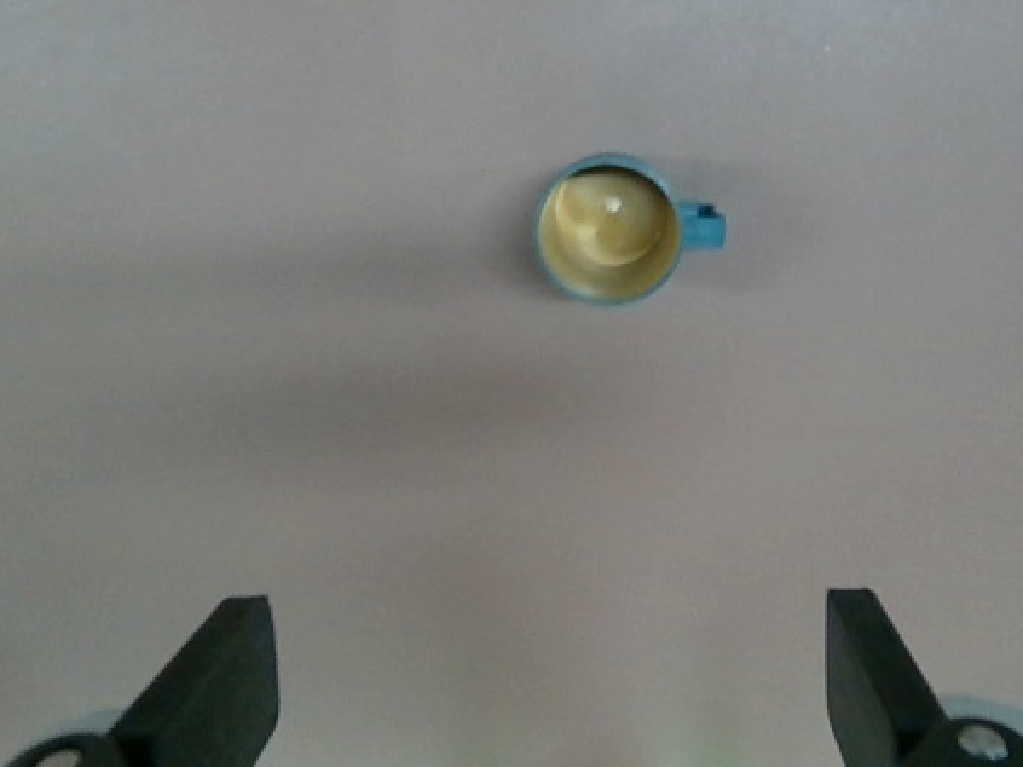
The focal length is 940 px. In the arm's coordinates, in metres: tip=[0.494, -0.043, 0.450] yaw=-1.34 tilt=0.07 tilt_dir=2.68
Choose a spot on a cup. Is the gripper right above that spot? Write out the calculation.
Cup: at (613, 233)
Going straight down, the gripper lands at: (622, 240)
Error right in the picture ≈ -0.006 m
Error up in the picture ≈ 0.005 m
Picture right, in the arm's axes = (cos(yaw), sin(yaw)) = (cos(-1.34), sin(-1.34)) = (0.229, -0.973)
Picture up, in the arm's axes = (-sin(yaw), cos(yaw)) = (0.973, 0.229)
Move = error right × picture right + error up × picture up = -0.006 × (0.229, -0.973) + 0.005 × (0.973, 0.229) = (0.003, 0.007) m
New position = tip + move = (0.494, -0.043) + (0.003, 0.007) = (0.497, -0.036) m
Length of the move = √(0.003² + 0.007²) = 0.008 m
Lined up (within 0.02 m)? 0.008 < 0.02, so yes
